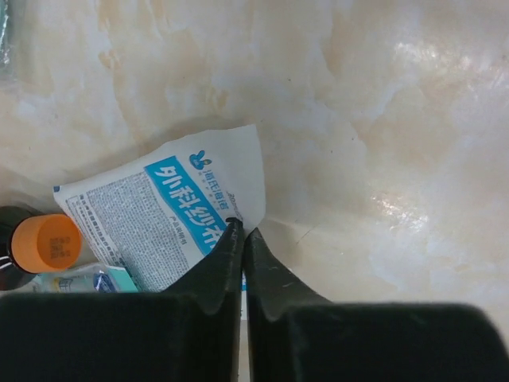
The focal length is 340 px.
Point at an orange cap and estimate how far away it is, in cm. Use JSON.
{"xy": [46, 236], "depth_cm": 16.4}
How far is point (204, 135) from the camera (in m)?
0.14
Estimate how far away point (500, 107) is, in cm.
11.5
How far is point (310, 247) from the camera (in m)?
0.16
